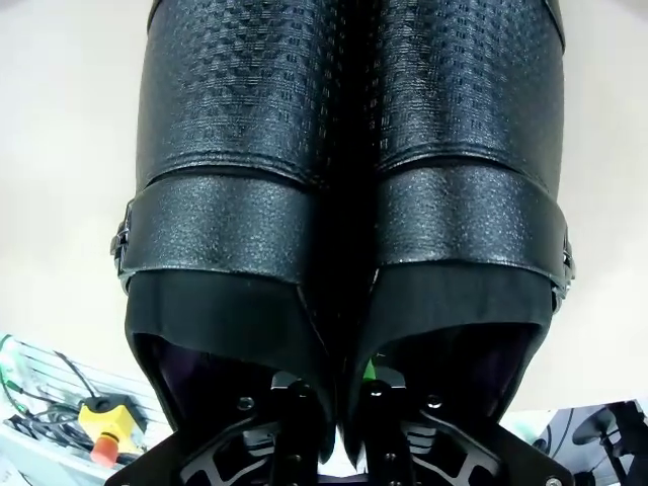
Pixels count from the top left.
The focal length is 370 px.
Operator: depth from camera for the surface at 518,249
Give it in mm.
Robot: Roughly 86mm from the viewpoint.
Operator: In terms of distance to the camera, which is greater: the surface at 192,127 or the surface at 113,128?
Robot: The surface at 113,128, I'd say.
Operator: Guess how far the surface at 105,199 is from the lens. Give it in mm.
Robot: Roughly 175mm from the viewpoint.
